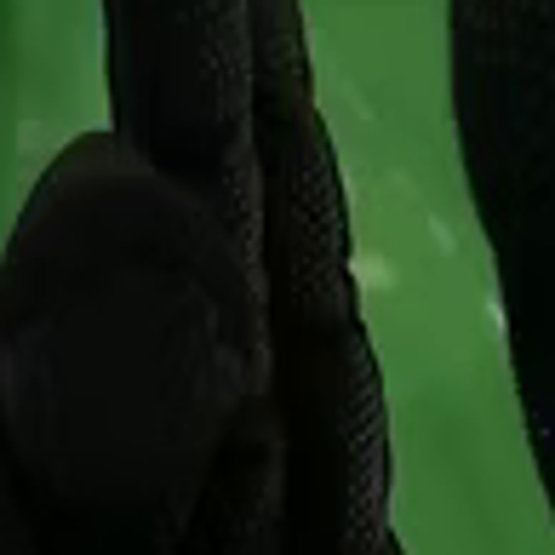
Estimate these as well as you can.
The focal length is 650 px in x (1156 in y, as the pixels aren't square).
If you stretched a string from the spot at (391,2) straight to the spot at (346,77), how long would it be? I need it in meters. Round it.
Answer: roughly 0.11 m
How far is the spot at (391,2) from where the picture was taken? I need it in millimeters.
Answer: Roughly 1241 mm from the viewpoint.
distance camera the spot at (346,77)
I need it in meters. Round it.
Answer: The spot at (346,77) sits about 1.24 m away.
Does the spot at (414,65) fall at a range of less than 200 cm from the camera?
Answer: Yes.
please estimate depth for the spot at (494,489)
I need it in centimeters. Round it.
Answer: Maybe 138 cm.
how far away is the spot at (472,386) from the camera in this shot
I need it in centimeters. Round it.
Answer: The depth is 135 cm.
